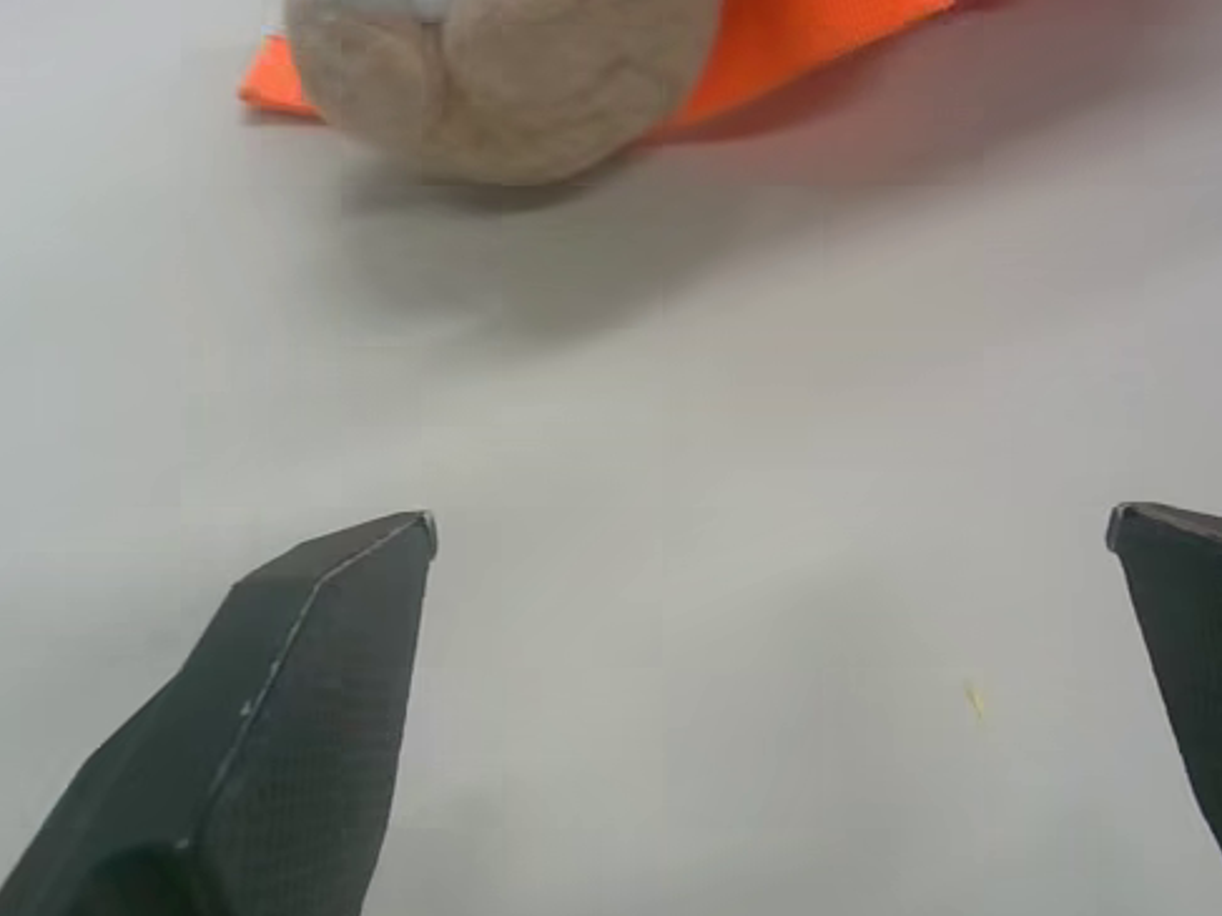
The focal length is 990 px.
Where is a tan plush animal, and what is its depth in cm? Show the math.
Position in the image: (503, 21)
Endpoints: (287, 23), (716, 23)
Span in the image = 716 - 287 = 429 px
Physical span ~ 6.9 cm
Depth = focal length * physical span / span in the image = 990 * 6.9 / 429 = 15.9 cm
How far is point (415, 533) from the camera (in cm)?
9.7
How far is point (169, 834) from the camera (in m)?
0.056
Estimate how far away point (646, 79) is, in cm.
16.6
